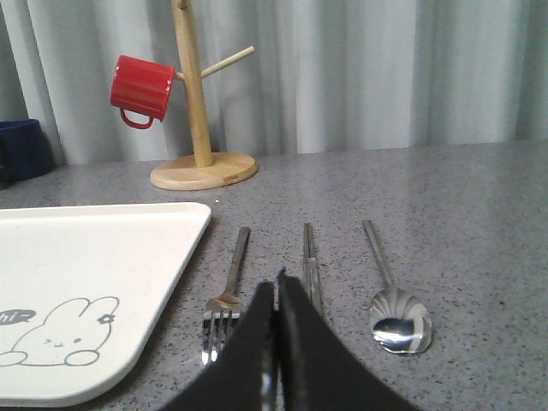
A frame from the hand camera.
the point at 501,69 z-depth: 61.1 centimeters
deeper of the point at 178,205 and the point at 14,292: the point at 178,205
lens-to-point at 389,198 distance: 46.8 centimeters
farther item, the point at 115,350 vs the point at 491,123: the point at 491,123
